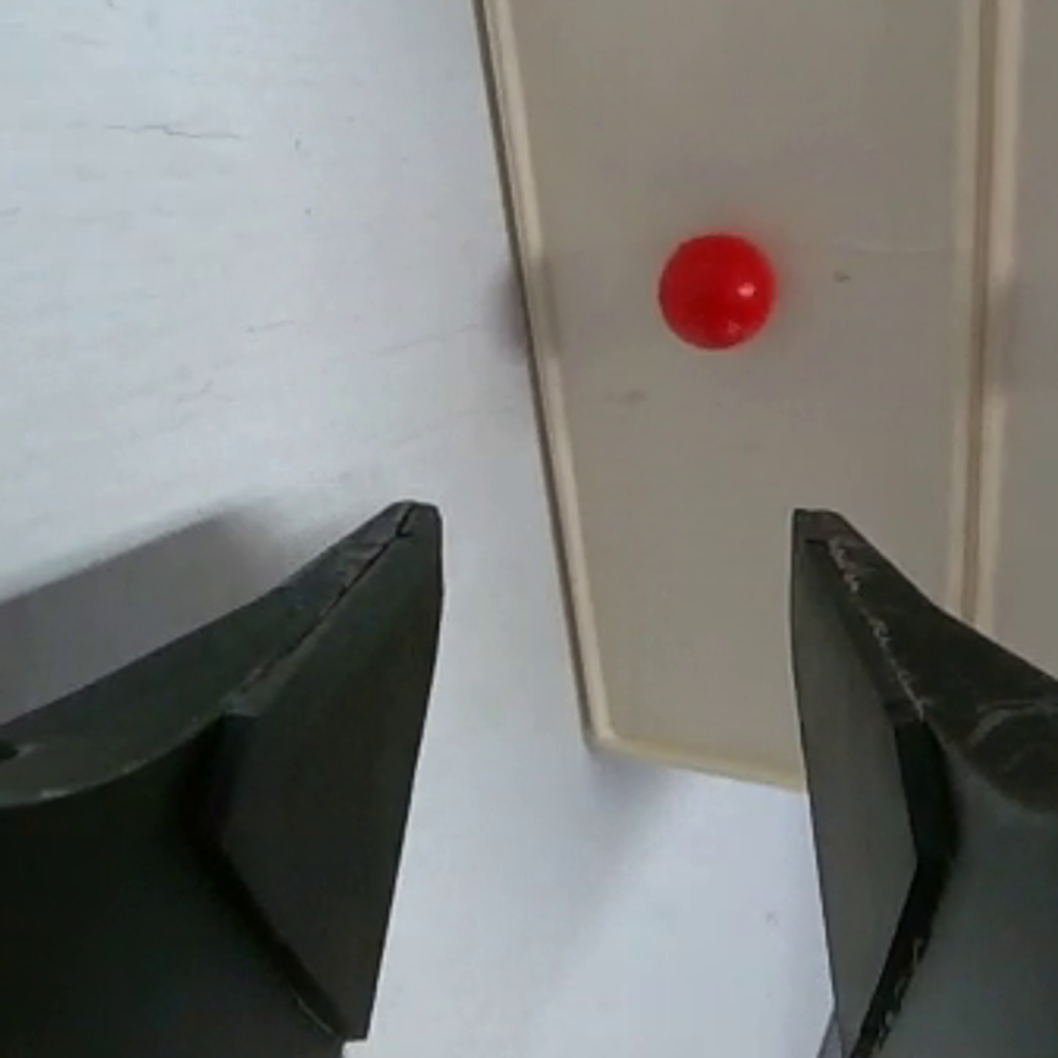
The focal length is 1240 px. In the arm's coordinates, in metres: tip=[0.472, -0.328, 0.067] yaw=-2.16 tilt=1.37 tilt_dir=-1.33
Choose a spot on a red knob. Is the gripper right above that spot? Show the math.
Red knob: pixel (717, 290)
Where the gripper would land: (303, 514)
Offset right in the picture ≈ 0.055 m
Offset up in the picture ≈ 0.029 m
Picture right, in the arm's axes = (cos(yaw), sin(yaw)) = (cos(-2.16), sin(-2.16)) = (-0.556, -0.831)
Picture up, in the arm's axes = (-sin(yaw), cos(yaw)) = (0.831, -0.556)
Move = offset right × picture right + offset up × picture up = 0.055 × (-0.556, -0.831) + 0.029 × (0.831, -0.556) = (-0.006, -0.062) m
New position = tip + move = (0.472, -0.328) + (-0.006, -0.062) = (0.466, -0.390) m
Distance to move = √((-0.006)² + (-0.062)²) = 0.062 m
Lined up (within 0.02 m)? 0.062 ≥ 0.02, so no
